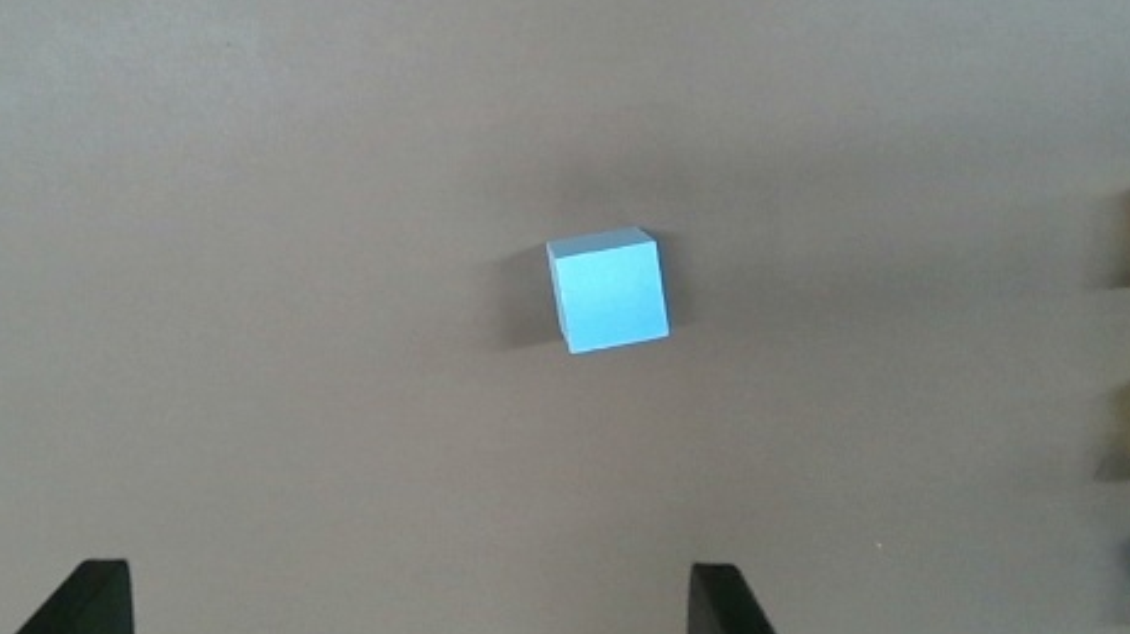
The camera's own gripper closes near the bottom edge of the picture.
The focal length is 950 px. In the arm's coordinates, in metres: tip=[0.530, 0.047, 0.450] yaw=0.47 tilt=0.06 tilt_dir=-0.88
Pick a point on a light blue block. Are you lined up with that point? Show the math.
Light blue block: pixel (611, 301)
Where the gripper would land: (445, 258)
Offset right in the picture ≈ 0.099 m
Offset up in the picture ≈ -0.020 m
Picture right, in the arm's axes = (cos(yaw), sin(yaw)) = (cos(0.47), sin(0.47)) = (0.892, 0.453)
Picture up, in the arm's axes = (-sin(yaw), cos(yaw)) = (-0.453, 0.892)
Move = offset right × picture right + offset up × picture up = 0.099 × (0.892, 0.453) + (-0.020) × (-0.453, 0.892) = (0.097, 0.027) m
Goal = tip + move = (0.530, 0.047) + (0.097, 0.027) = (0.627, 0.074) m
Distance to move = √(0.097² + 0.027²) = 0.101 m
Lined up (within 0.02 m)? 0.101 ≥ 0.02, so no
